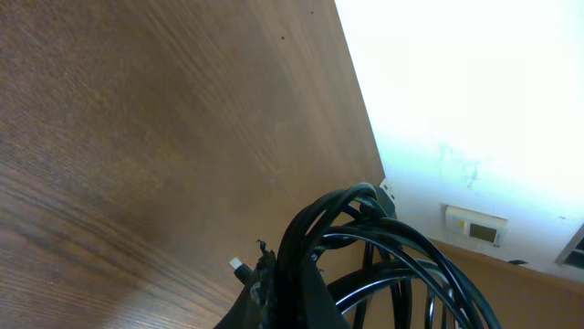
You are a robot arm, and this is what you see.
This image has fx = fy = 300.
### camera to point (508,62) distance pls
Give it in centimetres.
37.0 cm

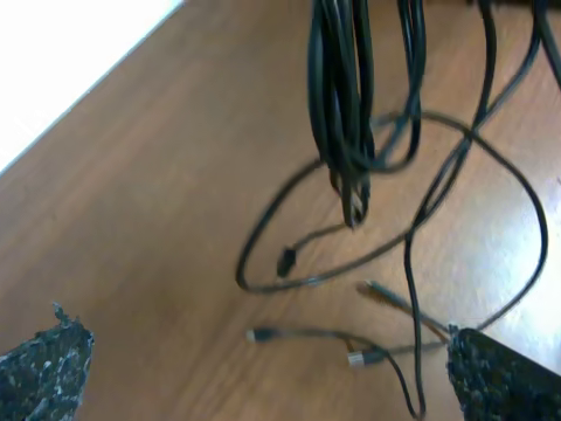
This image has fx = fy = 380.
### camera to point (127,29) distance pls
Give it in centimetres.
56.9 cm

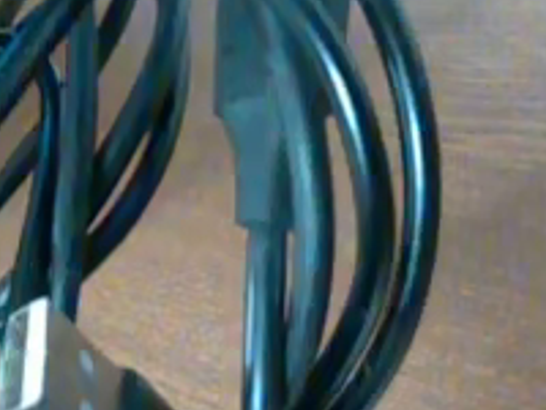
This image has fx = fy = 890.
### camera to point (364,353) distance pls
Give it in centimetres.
12.1 cm

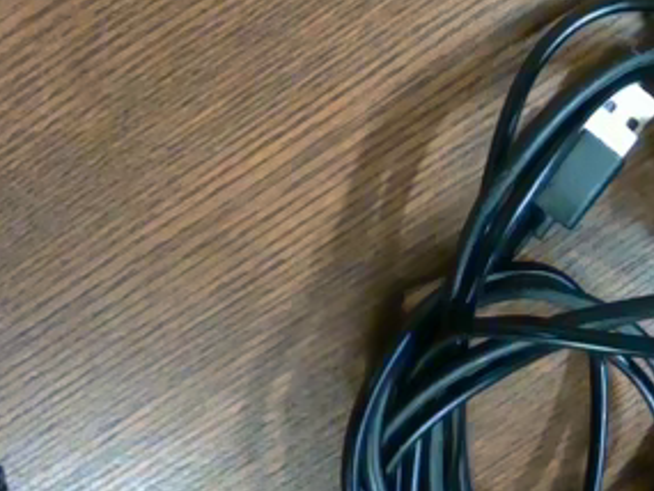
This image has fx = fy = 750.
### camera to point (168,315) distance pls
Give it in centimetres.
14.9 cm

